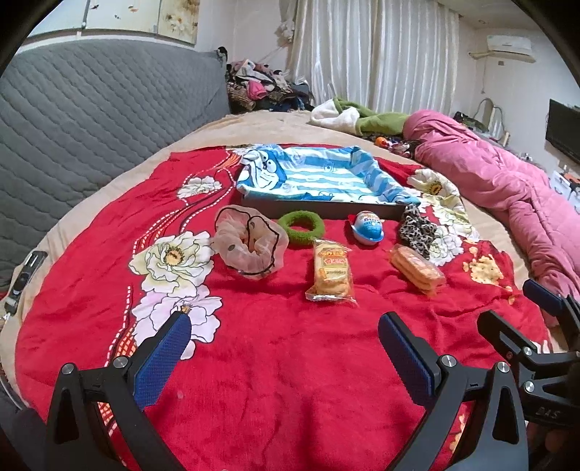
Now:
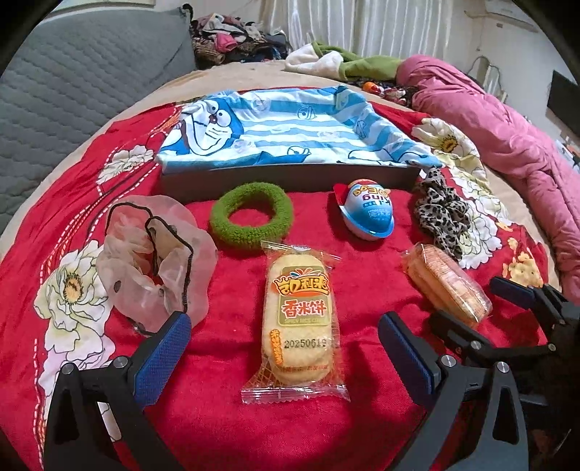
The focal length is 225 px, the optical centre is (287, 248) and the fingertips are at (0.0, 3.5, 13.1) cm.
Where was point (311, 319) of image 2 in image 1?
[338, 265]
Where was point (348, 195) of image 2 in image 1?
[356, 219]
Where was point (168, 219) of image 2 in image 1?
[264, 218]
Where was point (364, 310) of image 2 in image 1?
[364, 274]
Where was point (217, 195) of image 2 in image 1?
[279, 216]
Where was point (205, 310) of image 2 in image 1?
[281, 266]
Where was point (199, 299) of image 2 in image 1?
[279, 260]
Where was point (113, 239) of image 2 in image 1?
[228, 224]
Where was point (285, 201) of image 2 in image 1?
[320, 221]
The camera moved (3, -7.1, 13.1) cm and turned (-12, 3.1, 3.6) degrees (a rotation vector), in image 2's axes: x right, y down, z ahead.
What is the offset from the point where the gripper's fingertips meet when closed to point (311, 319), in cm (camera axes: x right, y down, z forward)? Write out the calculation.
Match in image 1: (338, 265)
Lens distortion: small
Corrected for the turn = (338, 265) rotated by (12, -3.1, -3.6) degrees = (325, 215)
Parallax in y = 215 − 319 = -104 px
Pixels from centre = 215 − 248 = -33 px
Depth = (focal length × move down − pixels from centre × move ahead) / parallax = (225 × (-7.1) − (-33) × 13.1) / (-104) = (-1597.5 − (-432.3)) / (-104) = -1165.2 / (-104) = 11.2 cm
Right of the camera ≈ 1.3 cm
Down from the camera ≈ 3.7 cm
Offset = (right, down, depth) − fingertips = (1.3, 3.7, 11.2) − (0.0, 3.5, 13.1) = (1.3, 0.2, -1.9) cm
Between the fingers? yes
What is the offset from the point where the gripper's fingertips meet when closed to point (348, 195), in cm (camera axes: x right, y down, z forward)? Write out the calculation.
Match in image 1: (356, 219)
Lens distortion: small
Corrected for the turn = (356, 219) rotated by (12, -3.1, -3.6) degrees = (343, 166)
Parallax in y = 166 − 195 = -29 px
Pixels from centre = 166 − 248 = -82 px
Depth = (focal length × move down − pixels from centre × move ahead) / parallax = (225 × (-7.1) − (-82) × 13.1) / (-29) = (-1597.5 − (-1074.2)) / (-29) = -523.3 / (-29) = 18.0 cm
Right of the camera ≈ 5.1 cm
Down from the camera ≈ -4.4 cm
Offset = (right, down, depth) − fingertips = (5.1, -4.4, 18.0) − (0.0, 3.5, 13.1) = (5.1, -7.9, 4.9) cm
Between the fingers? no
